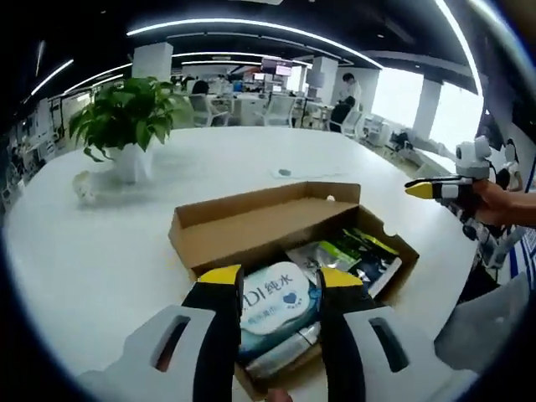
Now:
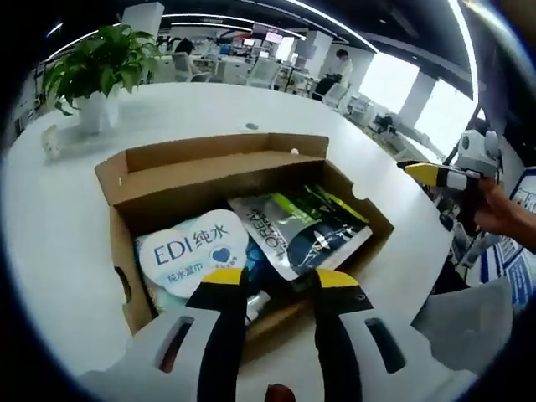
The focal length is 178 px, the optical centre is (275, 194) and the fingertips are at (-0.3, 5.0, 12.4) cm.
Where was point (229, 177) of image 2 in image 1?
[286, 235]
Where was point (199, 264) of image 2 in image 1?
[273, 307]
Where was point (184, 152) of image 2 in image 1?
[233, 207]
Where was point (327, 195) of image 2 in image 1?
[363, 235]
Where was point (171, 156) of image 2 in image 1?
[221, 212]
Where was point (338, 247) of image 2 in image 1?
[376, 279]
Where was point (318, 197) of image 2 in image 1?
[356, 238]
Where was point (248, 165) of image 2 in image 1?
[297, 219]
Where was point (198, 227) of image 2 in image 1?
[267, 278]
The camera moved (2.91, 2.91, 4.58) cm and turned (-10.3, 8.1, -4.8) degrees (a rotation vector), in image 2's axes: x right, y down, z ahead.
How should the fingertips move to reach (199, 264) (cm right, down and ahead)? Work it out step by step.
Same point in image 1: (273, 307)
Lens distortion: too large to triangulate
Depth ≈ 13.2 cm
Right of the camera ≈ -6.4 cm
Down from the camera ≈ 5.9 cm
From the fingertips = (right, down, depth) - fingertips = (-6.4, 5.9, 13.2) - (-0.3, 5.0, 12.4) = (-6.1, 0.9, 0.8) cm
Between the fingers? no
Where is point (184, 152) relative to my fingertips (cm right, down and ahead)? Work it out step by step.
Same point in image 1: (233, 207)
Lens distortion: too large to triangulate
Depth ≈ 27.1 cm
Right of the camera ≈ -15.6 cm
Down from the camera ≈ -7.3 cm
From the fingertips = (right, down, depth) - fingertips = (-15.6, -7.3, 27.1) - (-0.3, 5.0, 12.4) = (-15.3, -12.3, 14.7) cm
Between the fingers? no
